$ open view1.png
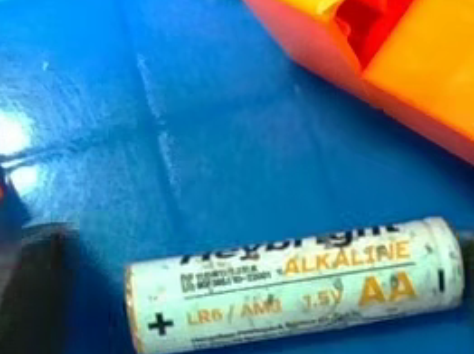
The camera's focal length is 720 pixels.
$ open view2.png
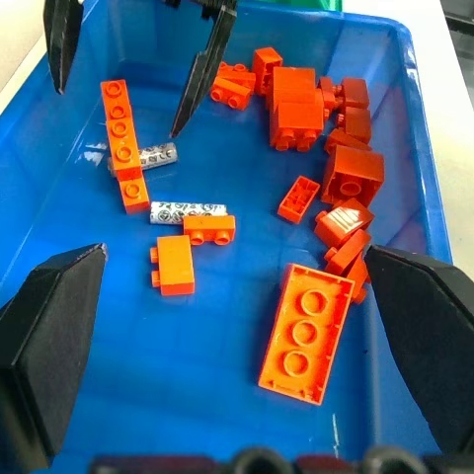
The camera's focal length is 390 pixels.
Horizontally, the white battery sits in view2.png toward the left.
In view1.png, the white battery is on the right.
